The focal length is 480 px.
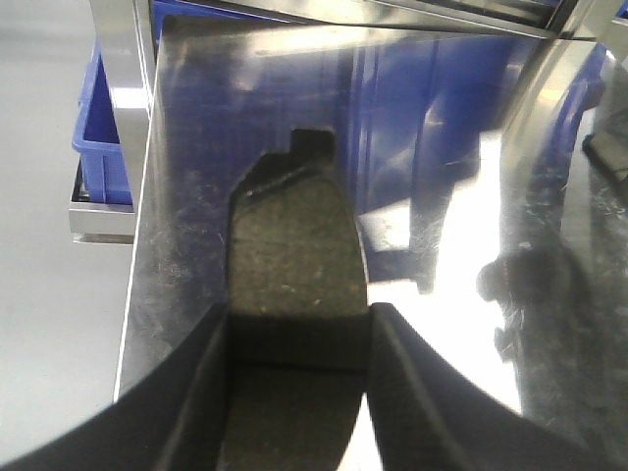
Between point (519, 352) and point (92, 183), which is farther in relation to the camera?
point (92, 183)

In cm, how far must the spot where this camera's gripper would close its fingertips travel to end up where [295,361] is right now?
1.1

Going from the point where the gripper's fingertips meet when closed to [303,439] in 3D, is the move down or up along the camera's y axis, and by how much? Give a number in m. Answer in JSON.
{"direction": "down", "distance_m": 0.026}

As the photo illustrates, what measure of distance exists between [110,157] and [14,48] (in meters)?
1.120

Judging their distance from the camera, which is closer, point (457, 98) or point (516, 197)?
point (516, 197)

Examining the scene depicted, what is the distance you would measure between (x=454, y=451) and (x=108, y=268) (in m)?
1.240

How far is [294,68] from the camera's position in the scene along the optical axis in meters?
0.562

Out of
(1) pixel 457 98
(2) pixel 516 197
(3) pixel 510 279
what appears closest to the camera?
(3) pixel 510 279

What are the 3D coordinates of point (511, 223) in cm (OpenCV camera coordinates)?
(19.2, 0.8, 44.8)

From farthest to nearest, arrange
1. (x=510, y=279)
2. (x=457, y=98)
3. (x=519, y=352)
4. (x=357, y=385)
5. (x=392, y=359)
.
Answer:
(x=457, y=98) > (x=510, y=279) > (x=519, y=352) > (x=357, y=385) > (x=392, y=359)

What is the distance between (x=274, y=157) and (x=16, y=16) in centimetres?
201.1

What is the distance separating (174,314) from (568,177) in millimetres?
412

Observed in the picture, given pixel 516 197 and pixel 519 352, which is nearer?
pixel 519 352

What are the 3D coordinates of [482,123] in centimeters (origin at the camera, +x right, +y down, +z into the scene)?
(20.0, -10.2, 54.3)

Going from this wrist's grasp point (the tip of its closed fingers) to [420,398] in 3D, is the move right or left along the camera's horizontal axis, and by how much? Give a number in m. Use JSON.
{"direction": "right", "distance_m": 0.019}

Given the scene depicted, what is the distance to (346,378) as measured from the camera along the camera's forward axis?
113mm

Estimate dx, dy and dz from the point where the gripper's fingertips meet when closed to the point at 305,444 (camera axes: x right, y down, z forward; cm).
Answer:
(0.1, 2.8, 0.2)

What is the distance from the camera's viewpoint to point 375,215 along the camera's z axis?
431 mm

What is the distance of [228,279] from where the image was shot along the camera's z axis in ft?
0.359

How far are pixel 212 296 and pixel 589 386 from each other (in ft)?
0.924

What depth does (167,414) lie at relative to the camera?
7.1 centimetres

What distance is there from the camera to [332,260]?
109 mm

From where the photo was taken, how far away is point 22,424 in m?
0.987

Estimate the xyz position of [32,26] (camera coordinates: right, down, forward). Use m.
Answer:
(-0.954, -0.663, 1.725)

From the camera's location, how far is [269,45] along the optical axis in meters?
0.586

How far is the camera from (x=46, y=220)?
1.266m

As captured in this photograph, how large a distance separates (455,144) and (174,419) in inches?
19.24
